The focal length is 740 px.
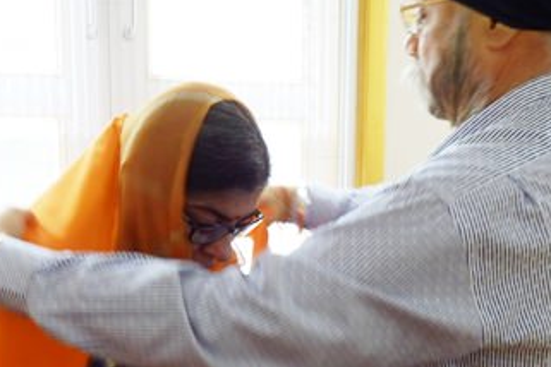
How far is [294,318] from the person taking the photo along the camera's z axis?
2.53 ft

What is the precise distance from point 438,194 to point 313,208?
0.60m

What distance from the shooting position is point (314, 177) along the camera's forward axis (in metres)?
2.03

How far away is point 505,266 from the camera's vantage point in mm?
804

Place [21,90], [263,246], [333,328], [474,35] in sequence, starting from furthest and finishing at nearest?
[21,90]
[263,246]
[474,35]
[333,328]

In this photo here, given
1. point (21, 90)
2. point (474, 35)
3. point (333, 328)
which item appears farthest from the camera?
point (21, 90)

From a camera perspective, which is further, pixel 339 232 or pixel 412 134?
pixel 412 134

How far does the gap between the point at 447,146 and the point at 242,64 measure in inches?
42.9

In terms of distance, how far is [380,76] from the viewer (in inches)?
77.8

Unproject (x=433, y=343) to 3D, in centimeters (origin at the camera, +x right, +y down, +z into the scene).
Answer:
(17, 17, 79)

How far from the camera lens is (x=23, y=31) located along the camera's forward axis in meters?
1.74

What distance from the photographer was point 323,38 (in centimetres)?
201

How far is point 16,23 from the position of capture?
1730 millimetres

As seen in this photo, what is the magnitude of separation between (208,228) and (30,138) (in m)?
0.89

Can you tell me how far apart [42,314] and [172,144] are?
0.86 ft

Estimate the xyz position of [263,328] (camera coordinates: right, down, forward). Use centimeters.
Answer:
(-1, 15, 77)

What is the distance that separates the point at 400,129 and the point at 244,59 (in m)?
0.46

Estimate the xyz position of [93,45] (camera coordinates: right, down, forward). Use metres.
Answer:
(-0.43, -0.33, 1.80)

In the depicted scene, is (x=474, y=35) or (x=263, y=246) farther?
(x=263, y=246)

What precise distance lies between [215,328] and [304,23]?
4.43 feet

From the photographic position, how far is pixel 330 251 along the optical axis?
2.62ft

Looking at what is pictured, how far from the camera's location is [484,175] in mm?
811

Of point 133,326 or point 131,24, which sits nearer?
point 133,326
